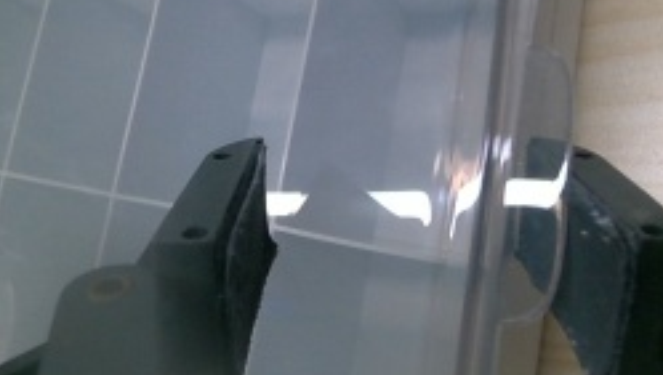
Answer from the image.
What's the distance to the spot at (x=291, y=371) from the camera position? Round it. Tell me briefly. The camera is separated from the spot at (x=291, y=371) by 8 inches.
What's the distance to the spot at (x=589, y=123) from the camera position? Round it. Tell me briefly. The camera is separated from the spot at (x=589, y=123) by 7 inches.
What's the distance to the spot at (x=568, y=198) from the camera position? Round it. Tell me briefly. The camera is separated from the spot at (x=568, y=198) by 3 inches.
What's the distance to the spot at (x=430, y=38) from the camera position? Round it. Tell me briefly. The camera is separated from the spot at (x=430, y=38) by 7 inches.
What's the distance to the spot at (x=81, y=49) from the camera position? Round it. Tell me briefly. The camera is separated from the spot at (x=81, y=49) by 9 inches.
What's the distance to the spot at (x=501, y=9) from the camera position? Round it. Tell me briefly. The camera is separated from the spot at (x=501, y=9) by 4 inches.
